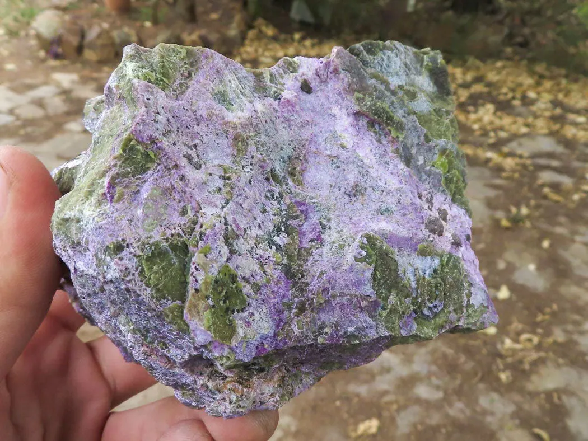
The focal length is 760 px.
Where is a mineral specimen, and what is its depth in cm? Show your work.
Location: (270, 217)
Edges: (55, 239), (465, 200)
Apparent span = √((465 - 55)² + (239 - 200)²) = 412 px
True span ≈ 10.8 cm
Distance = focal length · true span / apparent span = 760 · 10.8 / 412 = 19.9 cm
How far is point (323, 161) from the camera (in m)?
0.21
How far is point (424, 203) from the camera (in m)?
0.22
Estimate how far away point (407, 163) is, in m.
0.22
